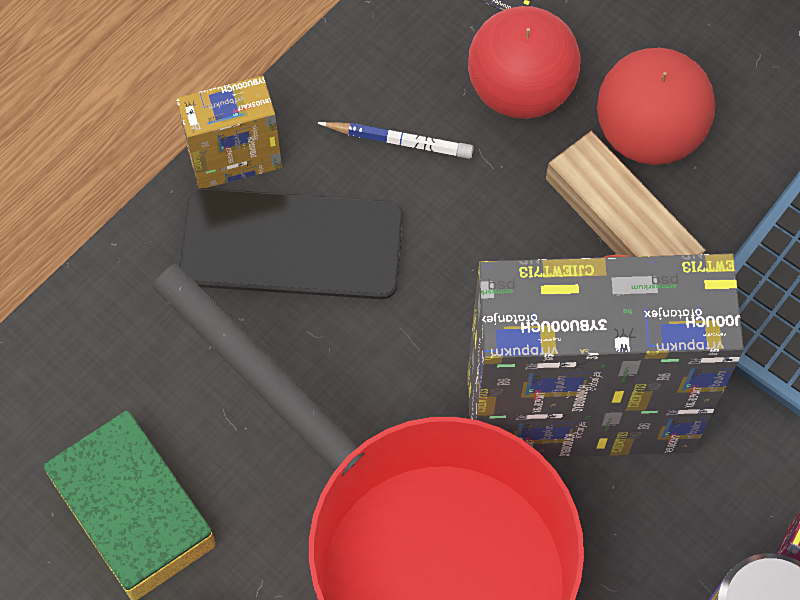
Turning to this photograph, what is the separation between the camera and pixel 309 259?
4.354 feet

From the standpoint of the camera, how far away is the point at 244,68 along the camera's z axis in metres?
2.132

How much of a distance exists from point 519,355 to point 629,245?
24.6 cm

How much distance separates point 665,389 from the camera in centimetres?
115.5

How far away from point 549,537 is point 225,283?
0.943ft

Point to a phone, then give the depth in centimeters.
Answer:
[292, 243], 133.1 centimeters

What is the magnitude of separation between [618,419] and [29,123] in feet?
3.578

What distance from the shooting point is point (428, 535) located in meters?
1.257

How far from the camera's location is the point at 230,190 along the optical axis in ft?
4.421

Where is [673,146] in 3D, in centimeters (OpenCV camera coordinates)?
(19.1, -10.7, 131.2)

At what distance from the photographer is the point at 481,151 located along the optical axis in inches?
53.85

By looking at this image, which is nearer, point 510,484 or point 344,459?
point 344,459

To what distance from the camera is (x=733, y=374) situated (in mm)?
1304

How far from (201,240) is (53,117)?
831 mm

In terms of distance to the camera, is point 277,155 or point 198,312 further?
point 277,155

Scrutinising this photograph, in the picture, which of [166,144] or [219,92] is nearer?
[219,92]

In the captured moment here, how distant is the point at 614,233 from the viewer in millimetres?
1314

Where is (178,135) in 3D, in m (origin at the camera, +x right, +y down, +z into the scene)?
(-0.248, -0.184, 2.100)

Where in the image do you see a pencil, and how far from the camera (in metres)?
(403, 139), 1.361 metres
